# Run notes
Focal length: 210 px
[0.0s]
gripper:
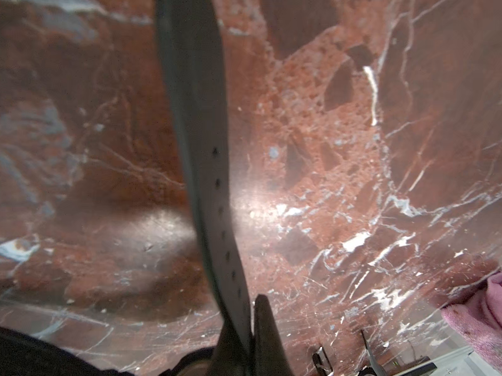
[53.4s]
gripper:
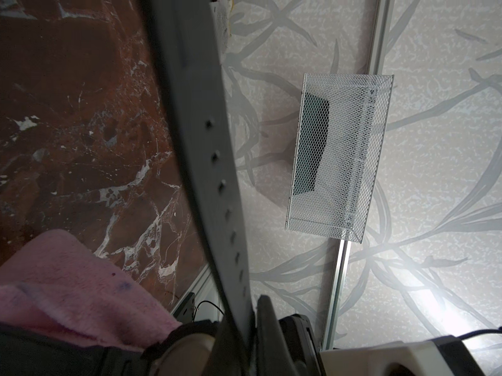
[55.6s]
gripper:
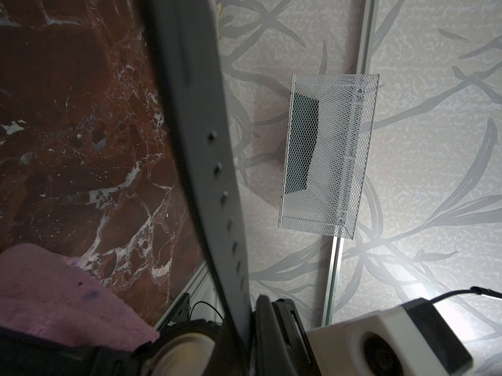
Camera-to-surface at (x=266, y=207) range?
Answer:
Looks like 65.0 centimetres.
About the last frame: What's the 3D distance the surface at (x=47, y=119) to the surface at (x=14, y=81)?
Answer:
~3.1 centimetres
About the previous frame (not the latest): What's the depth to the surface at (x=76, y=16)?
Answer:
The camera is 18.1 centimetres from the surface at (x=76, y=16).
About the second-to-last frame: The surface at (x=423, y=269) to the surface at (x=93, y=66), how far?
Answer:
Somewhere around 80.1 centimetres.
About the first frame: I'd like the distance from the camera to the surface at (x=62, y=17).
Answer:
Roughly 5.4 centimetres from the viewpoint.
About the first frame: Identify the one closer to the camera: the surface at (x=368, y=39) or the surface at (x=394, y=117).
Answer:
The surface at (x=368, y=39) is nearer the lens.
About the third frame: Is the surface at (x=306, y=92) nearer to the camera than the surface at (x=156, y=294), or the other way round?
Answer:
the surface at (x=156, y=294)
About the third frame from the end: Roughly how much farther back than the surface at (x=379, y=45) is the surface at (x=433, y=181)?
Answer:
Looks like 5.6 centimetres.
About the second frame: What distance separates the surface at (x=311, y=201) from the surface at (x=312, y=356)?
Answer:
Straight line: 46.4 centimetres.
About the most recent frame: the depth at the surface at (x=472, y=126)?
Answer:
Approximately 51.7 centimetres.
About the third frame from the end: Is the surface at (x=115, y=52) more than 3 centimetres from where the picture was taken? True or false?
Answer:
true
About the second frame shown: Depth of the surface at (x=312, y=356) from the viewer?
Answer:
Its depth is about 14.2 centimetres.
